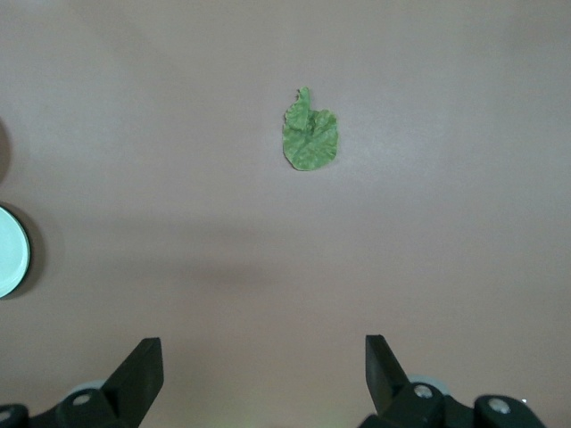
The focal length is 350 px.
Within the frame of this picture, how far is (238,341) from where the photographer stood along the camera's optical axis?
26.69 inches

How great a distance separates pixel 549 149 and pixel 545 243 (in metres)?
0.176

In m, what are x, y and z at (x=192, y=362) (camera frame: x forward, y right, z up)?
(0.685, -0.190, -0.293)

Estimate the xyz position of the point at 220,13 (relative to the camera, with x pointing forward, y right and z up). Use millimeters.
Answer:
(611, -119, 360)

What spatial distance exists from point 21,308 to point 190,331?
34.0 centimetres

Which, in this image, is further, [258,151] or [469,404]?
[469,404]

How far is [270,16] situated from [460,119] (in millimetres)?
390

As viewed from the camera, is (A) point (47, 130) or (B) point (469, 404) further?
(B) point (469, 404)

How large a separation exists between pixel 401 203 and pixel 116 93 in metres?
0.564

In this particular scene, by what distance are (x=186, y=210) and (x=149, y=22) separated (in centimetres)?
34.5

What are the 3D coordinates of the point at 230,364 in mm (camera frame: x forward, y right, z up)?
(684, -113, -296)

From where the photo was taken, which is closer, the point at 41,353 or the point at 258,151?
the point at 258,151

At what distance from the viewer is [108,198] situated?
651 millimetres

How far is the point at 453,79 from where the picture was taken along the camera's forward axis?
0.617 m

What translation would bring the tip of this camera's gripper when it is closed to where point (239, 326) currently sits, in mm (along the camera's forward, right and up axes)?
(511, -83, -158)

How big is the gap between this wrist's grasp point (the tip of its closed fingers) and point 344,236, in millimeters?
503

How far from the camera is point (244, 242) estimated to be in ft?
2.153

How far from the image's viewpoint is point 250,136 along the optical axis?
0.635 meters

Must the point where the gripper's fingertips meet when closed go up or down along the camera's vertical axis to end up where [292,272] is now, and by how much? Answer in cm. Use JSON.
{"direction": "down", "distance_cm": 4.9}

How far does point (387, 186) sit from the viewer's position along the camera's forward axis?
2.101ft

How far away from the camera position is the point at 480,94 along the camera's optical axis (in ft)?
2.030

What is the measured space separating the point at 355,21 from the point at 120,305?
0.691 m

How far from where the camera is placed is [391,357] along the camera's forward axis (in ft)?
0.416

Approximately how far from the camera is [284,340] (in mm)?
676

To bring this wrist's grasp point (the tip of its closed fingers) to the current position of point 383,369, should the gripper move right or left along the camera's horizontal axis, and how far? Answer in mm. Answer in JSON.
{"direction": "right", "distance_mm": 44}
